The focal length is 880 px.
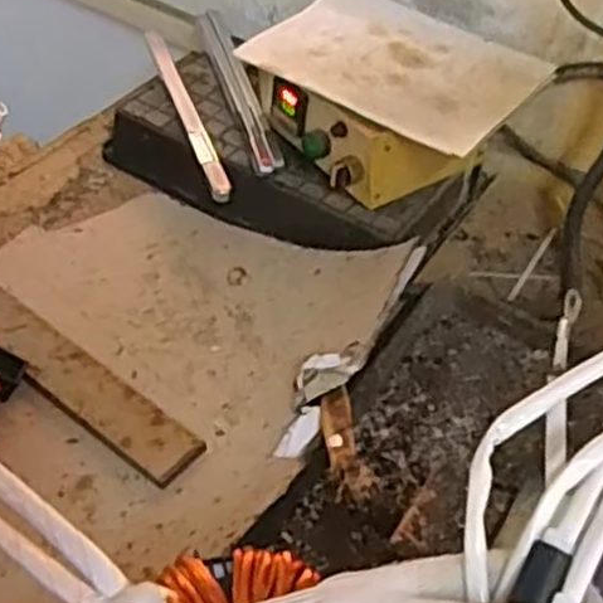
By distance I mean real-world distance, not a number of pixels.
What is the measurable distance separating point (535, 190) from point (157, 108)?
426 mm

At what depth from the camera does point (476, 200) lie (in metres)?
0.968

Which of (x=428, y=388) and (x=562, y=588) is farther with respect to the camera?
(x=428, y=388)

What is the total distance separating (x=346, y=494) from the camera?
640 mm

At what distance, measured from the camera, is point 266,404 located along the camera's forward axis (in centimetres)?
75.2

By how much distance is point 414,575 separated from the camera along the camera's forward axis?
0.377m

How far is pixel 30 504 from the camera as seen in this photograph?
0.491 meters

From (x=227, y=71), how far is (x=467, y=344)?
1.408ft

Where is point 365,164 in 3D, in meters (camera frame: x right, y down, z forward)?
(0.060, -0.130, 0.835)

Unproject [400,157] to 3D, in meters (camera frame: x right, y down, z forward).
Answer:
(0.093, -0.134, 0.829)

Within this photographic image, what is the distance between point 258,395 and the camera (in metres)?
0.761

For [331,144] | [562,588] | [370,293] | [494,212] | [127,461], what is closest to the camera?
[562,588]

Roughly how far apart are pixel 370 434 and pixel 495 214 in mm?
350

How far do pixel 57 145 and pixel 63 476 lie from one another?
43.1 cm

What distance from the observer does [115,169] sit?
979 millimetres

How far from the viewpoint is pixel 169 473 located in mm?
698

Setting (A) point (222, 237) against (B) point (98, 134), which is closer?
(A) point (222, 237)

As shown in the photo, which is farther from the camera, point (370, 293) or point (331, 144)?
point (331, 144)

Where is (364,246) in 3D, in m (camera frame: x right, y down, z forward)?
(0.061, -0.054, 0.859)

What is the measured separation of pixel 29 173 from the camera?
0.940 meters

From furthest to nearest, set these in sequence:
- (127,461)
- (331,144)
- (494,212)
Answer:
(494,212) > (331,144) > (127,461)

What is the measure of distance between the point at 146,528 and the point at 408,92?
18.43 inches

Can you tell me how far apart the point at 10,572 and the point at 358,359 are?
1.016 ft
